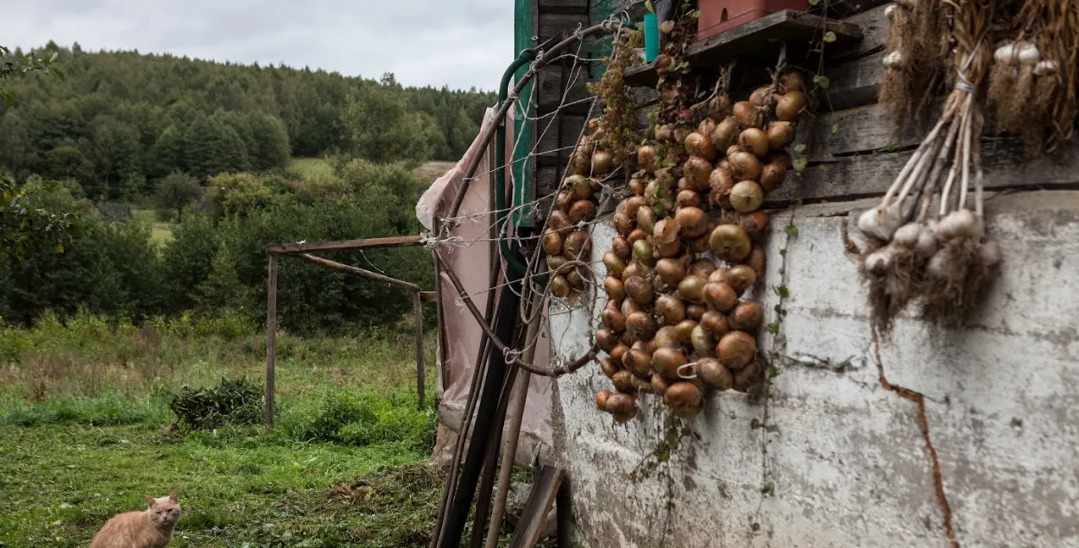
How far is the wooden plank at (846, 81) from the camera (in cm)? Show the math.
Opposite edges: (818, 110), (883, 53)
Real size ~ 25.3 cm
Size in pixels = sqrt((883 - 818)**2 + (110 - 53)**2) = 86 px
Focal length ~ 830 px
Depth = focal length * real size / size in pixels = 830 * 25.3 / 86 = 244.2 cm
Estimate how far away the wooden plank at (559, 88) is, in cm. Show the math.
Opposite edges: (536, 95), (590, 95)
Real size ~ 28.3 cm
Size in pixels = 590 - 536 = 54 px
Depth = focal length * real size / size in pixels = 830 * 28.3 / 54 = 435.0 cm
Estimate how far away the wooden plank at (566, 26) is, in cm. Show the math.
Opposite edges: (538, 24), (589, 24)
Real size ~ 26.7 cm
Size in pixels = 589 - 538 = 51 px
Depth = focal length * real size / size in pixels = 830 * 26.7 / 51 = 434.5 cm
